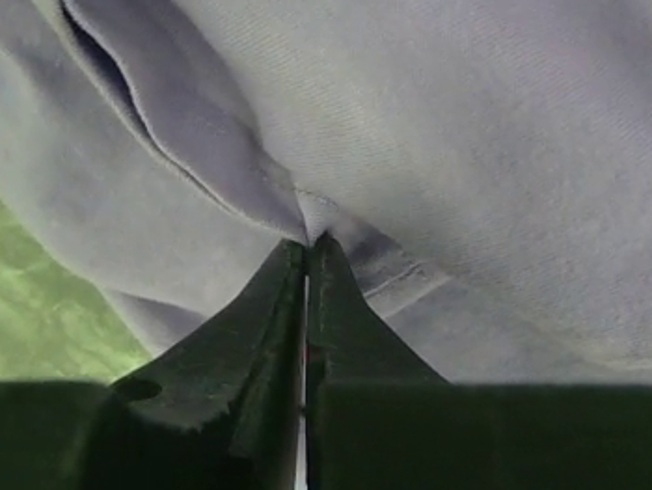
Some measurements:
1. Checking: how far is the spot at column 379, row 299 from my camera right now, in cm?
15 cm
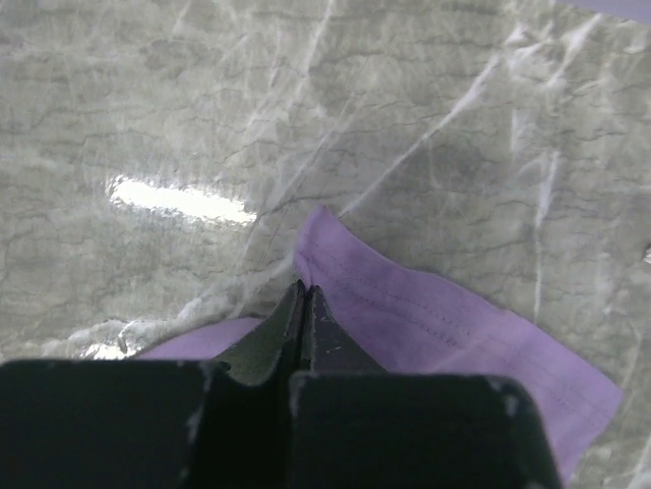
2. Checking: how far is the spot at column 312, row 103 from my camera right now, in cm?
15 cm
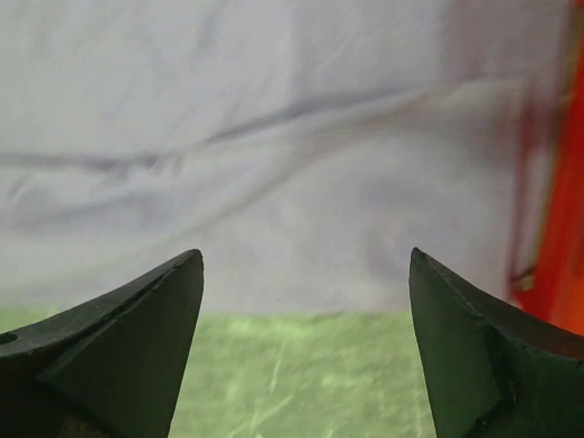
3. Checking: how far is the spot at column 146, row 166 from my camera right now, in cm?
25 cm
